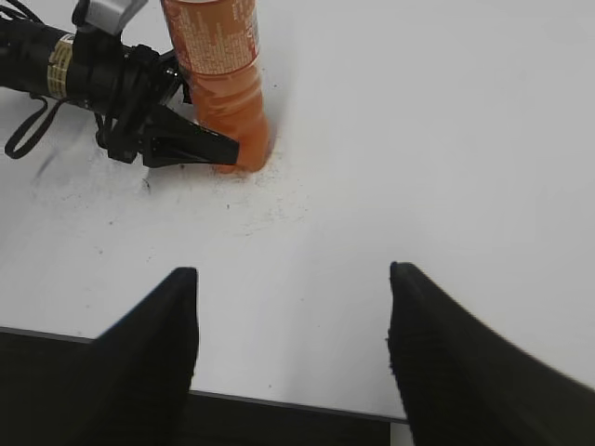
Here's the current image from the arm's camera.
How far does the bottle sit to either side of the jaws? (in inches)

1.7 left

The bottle: how far in front of the fingers, along the direction the hand points? (in inches) Digits only.

7.5

